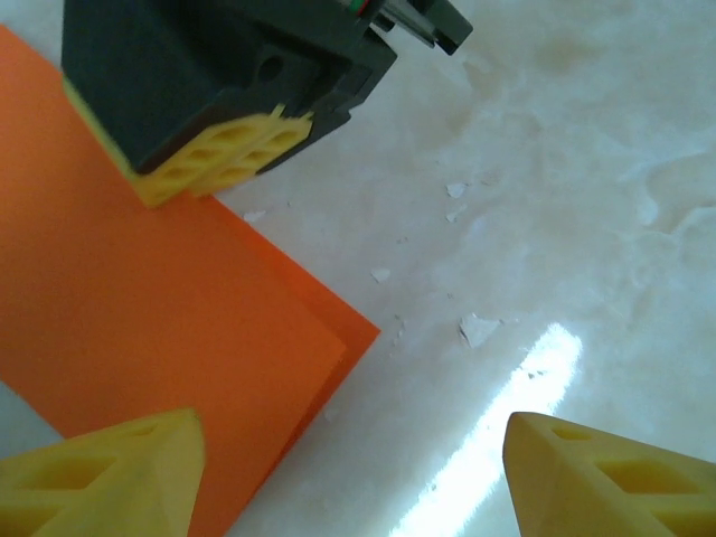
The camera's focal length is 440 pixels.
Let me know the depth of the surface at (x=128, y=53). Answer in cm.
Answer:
Roughly 9.5 cm from the viewpoint.
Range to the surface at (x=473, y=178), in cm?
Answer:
About 18.2 cm.
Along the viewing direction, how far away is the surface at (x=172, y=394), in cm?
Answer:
Looks like 15.3 cm.
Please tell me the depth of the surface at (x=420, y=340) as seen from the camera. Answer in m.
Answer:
Approximately 0.167 m.
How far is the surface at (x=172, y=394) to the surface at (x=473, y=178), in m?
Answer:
It comes to 0.142 m.
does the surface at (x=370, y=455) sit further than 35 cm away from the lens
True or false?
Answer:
false
